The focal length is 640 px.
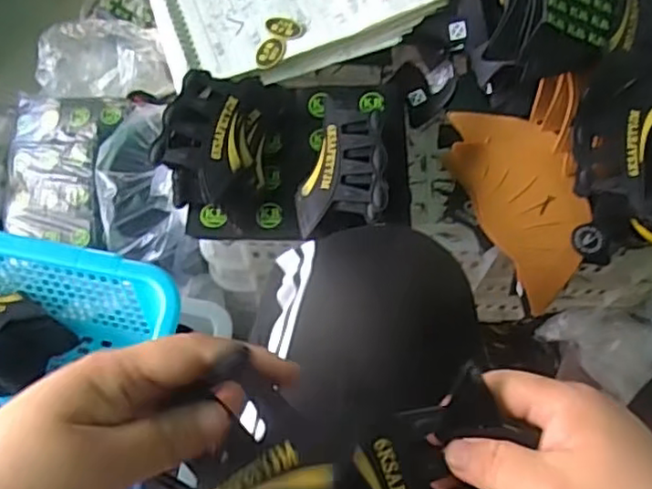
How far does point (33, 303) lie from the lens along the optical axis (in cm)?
59.7

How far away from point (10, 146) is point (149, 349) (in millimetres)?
621

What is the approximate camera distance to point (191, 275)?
0.75 metres

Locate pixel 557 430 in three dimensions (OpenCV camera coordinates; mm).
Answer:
(98, 79, 270)

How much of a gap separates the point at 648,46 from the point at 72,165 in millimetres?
606

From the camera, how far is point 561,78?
1.836 ft

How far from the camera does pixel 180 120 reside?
0.54 m

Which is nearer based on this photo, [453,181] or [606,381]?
[453,181]

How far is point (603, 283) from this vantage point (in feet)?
2.39

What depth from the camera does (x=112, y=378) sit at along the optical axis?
0.825ft

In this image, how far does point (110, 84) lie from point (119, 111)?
0.268 ft

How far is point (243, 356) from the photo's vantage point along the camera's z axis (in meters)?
0.26

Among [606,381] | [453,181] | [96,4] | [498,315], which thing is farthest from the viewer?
[96,4]

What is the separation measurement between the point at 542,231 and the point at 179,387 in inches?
15.57

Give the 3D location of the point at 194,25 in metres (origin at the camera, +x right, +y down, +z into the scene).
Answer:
(-0.123, -0.206, 0.609)

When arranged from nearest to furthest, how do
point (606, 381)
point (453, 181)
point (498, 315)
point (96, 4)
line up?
point (453, 181) → point (606, 381) → point (498, 315) → point (96, 4)

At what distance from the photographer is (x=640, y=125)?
1.789 feet

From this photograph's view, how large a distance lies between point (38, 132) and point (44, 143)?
0.054 feet

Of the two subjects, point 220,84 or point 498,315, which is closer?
point 220,84

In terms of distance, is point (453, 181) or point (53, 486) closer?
point (53, 486)

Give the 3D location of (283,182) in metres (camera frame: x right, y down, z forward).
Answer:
(-0.037, -0.055, 0.567)

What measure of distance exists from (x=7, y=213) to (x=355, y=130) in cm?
45.5

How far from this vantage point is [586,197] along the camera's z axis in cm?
55.9
